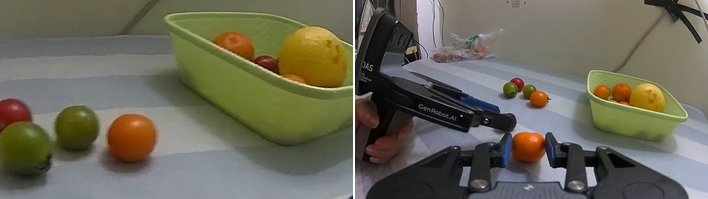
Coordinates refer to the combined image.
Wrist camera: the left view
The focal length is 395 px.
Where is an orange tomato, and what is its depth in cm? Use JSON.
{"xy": [132, 137], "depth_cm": 22.3}
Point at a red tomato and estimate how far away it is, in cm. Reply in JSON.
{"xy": [8, 115], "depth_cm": 20.9}
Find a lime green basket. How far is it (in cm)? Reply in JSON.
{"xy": [309, 112], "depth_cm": 26.0}
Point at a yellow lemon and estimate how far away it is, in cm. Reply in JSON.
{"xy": [312, 57], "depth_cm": 32.1}
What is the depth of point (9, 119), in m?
0.21
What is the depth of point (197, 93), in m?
0.34
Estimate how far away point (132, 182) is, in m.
0.22
